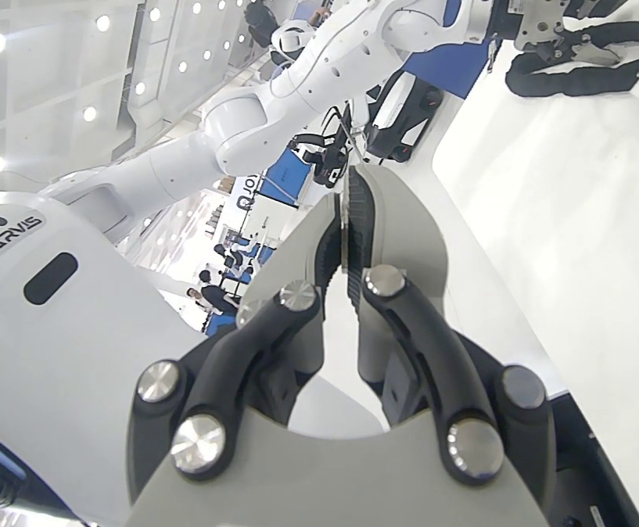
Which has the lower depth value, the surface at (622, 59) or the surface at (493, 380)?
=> The surface at (493, 380).
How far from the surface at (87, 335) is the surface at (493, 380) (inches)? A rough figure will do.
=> 15 inches.
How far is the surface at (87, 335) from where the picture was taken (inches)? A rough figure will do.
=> 14 inches.
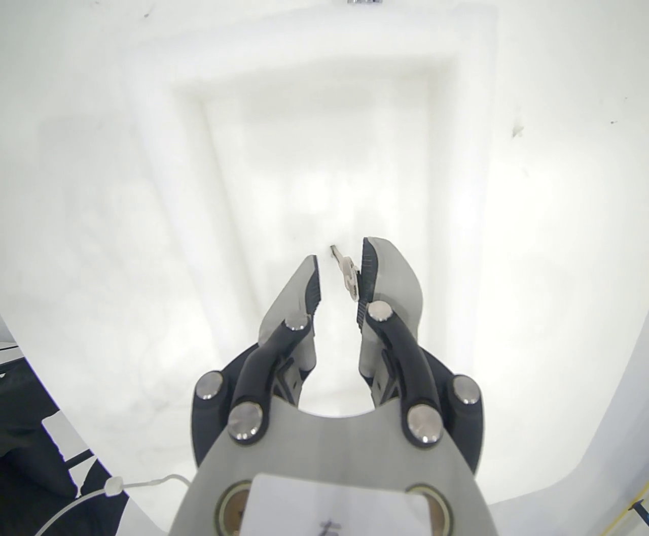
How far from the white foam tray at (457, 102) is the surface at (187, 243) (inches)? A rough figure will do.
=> 7 inches.
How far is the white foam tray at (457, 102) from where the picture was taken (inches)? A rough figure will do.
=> 5 inches.
